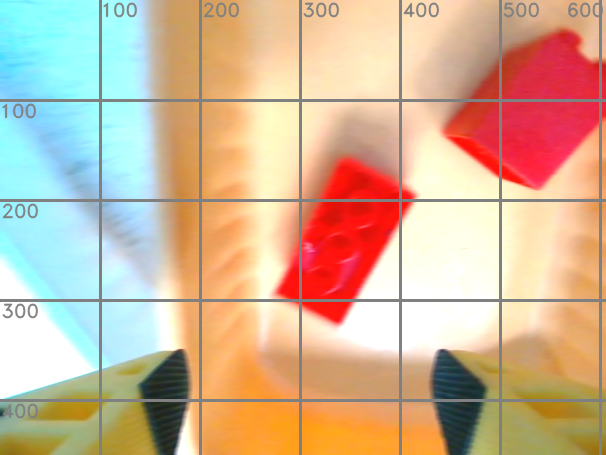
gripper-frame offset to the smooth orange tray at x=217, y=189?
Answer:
Left 35 mm, up 24 mm, forward 65 mm.
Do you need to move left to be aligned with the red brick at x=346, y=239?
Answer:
No.
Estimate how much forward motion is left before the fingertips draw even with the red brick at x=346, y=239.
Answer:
62 mm.
